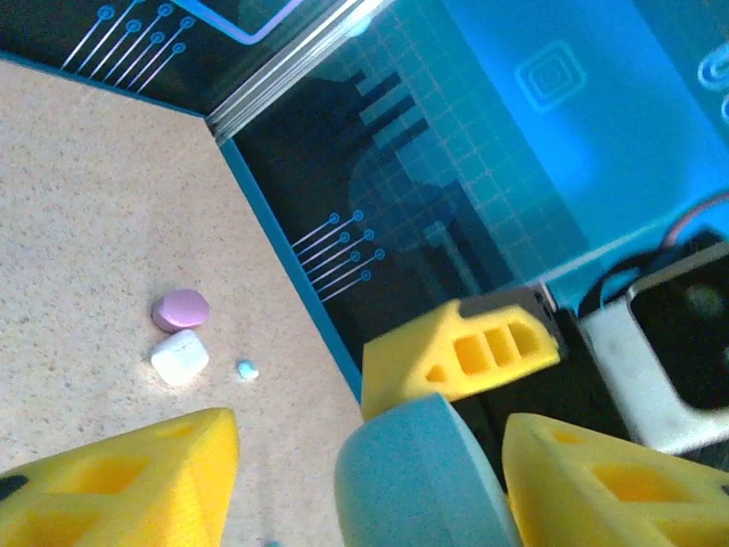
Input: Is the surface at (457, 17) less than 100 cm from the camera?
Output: Yes.
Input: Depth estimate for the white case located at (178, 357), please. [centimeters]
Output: 42.5 cm.
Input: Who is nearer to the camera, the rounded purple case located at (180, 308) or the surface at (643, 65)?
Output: The rounded purple case located at (180, 308).
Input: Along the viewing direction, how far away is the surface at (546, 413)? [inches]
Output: 6.1 in.
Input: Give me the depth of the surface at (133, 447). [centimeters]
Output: 7.7 cm.
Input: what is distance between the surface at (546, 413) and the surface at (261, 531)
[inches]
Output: 14.9 in.
